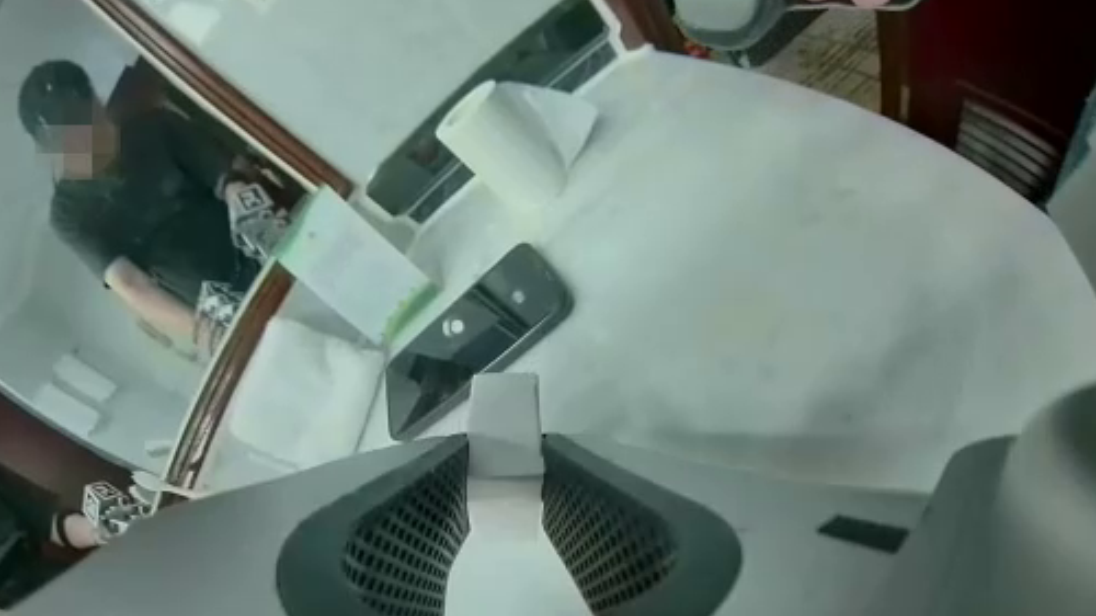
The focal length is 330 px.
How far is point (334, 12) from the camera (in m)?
0.261
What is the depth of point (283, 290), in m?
0.309
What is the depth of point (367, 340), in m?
0.321
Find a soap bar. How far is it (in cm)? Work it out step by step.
Pixel: (505, 406)
Endpoints: (465, 426), (540, 426)
Apparent span = 540 - 465 = 75 px
True span: about 2.6 cm
Depth = focal length * true span / apparent span = 330 * 2.6 / 75 = 11.4 cm
